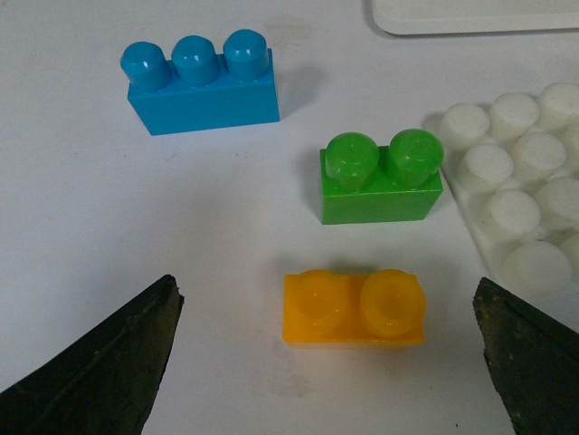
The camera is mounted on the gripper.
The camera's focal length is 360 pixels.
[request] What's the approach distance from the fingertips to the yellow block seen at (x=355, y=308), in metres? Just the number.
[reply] 0.038
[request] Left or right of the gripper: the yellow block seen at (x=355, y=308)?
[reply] right
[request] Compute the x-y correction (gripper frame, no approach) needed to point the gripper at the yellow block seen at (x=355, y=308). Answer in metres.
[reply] 0.019 right and 0.043 down
